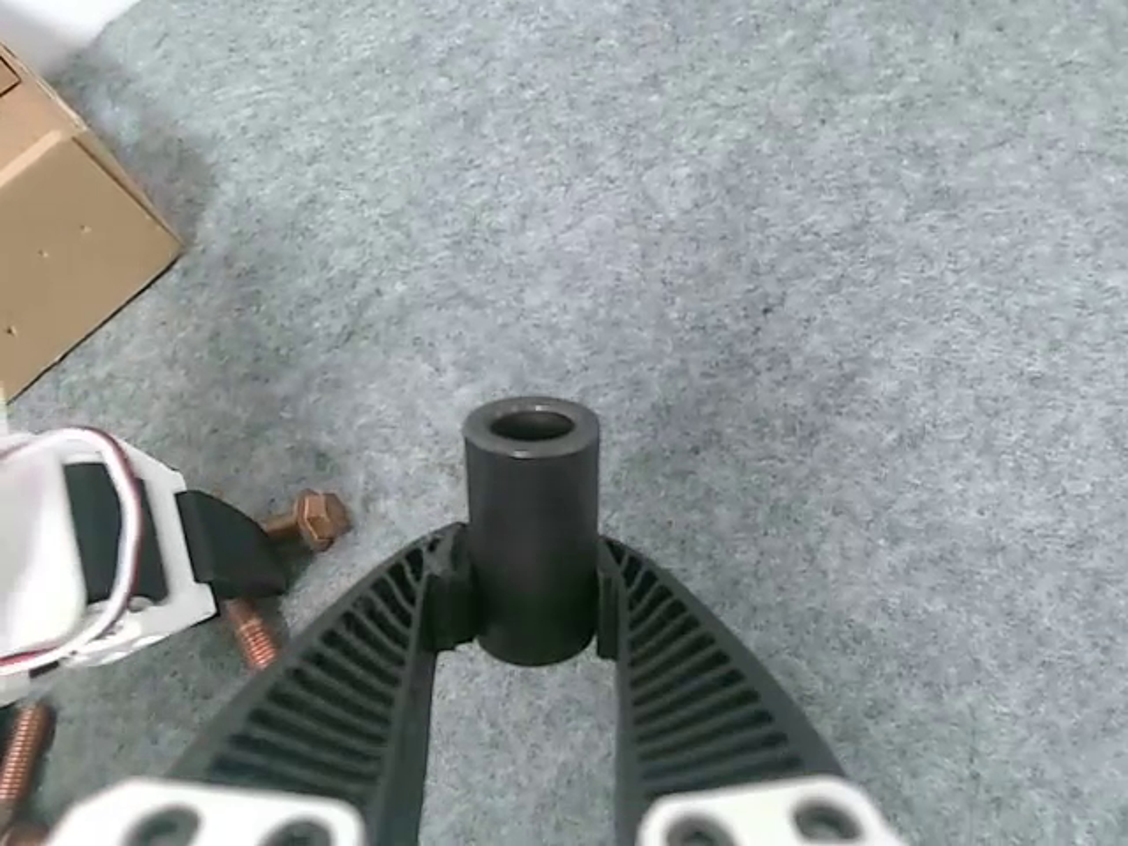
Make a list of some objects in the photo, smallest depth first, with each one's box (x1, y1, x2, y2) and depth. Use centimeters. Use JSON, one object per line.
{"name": "rusty metal bolt", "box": [222, 599, 278, 672], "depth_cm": 24.3}
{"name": "rusty metal bolt", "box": [0, 701, 55, 830], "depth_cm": 24.7}
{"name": "rusty metal bolt", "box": [263, 490, 351, 552], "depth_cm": 25.1}
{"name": "brown cardboard box", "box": [0, 44, 180, 397], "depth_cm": 29.7}

